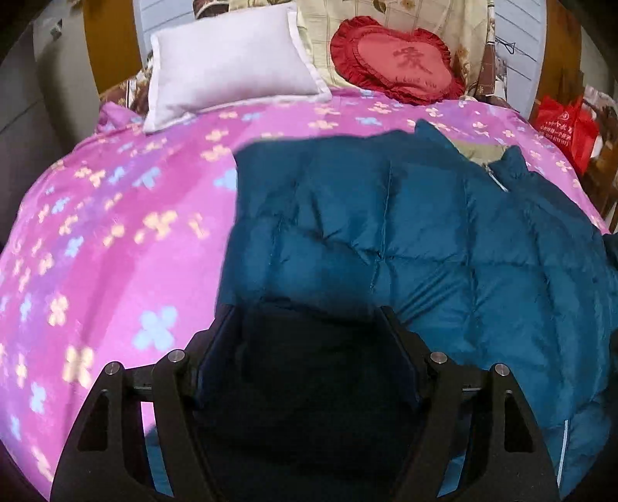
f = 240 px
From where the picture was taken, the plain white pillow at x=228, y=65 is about 376 mm away.
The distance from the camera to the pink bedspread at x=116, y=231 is 193 mm.
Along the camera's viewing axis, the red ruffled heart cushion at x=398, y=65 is 500 mm out.
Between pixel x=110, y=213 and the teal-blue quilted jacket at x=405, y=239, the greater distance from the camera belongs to pixel x=110, y=213.
